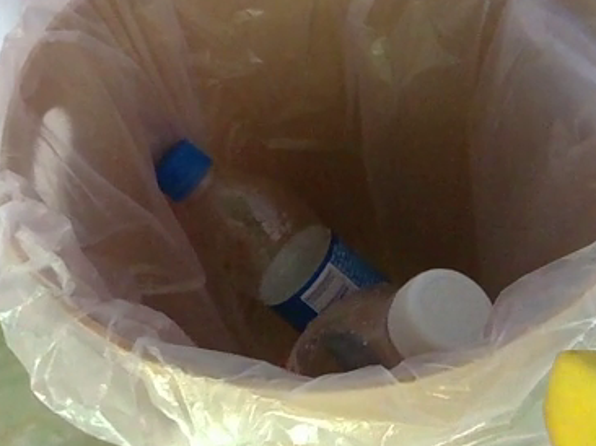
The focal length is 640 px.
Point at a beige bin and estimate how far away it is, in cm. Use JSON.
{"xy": [443, 52], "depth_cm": 28.9}
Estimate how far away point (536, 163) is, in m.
0.25
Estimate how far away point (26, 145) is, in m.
0.23
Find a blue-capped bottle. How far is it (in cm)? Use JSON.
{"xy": [254, 235], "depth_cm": 34.7}
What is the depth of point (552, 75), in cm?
23.3
